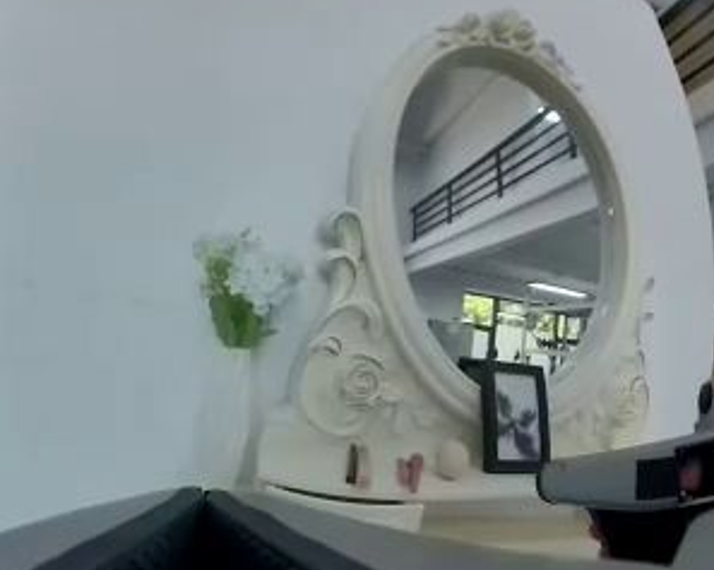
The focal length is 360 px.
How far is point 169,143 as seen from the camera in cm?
52.0

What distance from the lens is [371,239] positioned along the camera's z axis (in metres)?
0.520

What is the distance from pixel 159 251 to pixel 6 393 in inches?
14.75

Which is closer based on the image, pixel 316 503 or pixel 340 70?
pixel 316 503

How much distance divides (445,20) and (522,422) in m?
0.675

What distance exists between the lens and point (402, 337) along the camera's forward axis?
1.688 feet

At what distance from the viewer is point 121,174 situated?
49.3 centimetres

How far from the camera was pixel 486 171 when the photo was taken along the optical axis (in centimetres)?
65.9

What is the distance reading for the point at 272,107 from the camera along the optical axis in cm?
56.9

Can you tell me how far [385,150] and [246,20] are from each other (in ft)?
1.216

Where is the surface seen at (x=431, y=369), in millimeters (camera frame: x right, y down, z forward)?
(104, 112, 520)

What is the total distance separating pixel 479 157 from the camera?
2.153ft

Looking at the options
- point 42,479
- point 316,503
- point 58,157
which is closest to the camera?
point 316,503

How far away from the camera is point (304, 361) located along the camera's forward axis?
1.579 ft

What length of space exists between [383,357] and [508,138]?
0.456 meters

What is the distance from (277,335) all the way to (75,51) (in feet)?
2.212

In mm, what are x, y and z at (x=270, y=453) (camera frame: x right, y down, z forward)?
(-91, 200, 399)

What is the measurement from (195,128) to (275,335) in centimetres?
36.2

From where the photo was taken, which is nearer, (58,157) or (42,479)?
(42,479)

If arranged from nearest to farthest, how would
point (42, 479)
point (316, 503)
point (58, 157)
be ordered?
point (316, 503) < point (42, 479) < point (58, 157)

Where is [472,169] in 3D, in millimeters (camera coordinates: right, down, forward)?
(201, -192, 649)

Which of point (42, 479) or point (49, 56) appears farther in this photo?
point (49, 56)

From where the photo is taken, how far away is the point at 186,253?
507 mm
